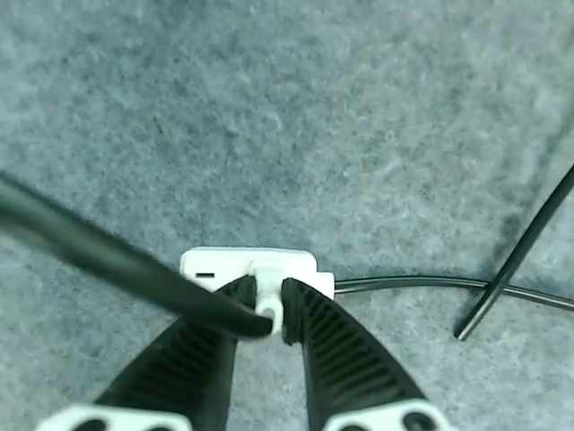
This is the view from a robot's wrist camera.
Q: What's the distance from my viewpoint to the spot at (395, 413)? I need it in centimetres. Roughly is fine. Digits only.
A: 8
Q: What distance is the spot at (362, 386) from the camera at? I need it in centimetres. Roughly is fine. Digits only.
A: 9
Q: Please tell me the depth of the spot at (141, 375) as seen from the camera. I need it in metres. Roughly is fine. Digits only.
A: 0.08
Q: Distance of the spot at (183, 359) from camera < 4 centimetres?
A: no
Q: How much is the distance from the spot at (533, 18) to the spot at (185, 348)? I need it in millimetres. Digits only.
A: 158
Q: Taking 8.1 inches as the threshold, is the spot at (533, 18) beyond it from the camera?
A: no
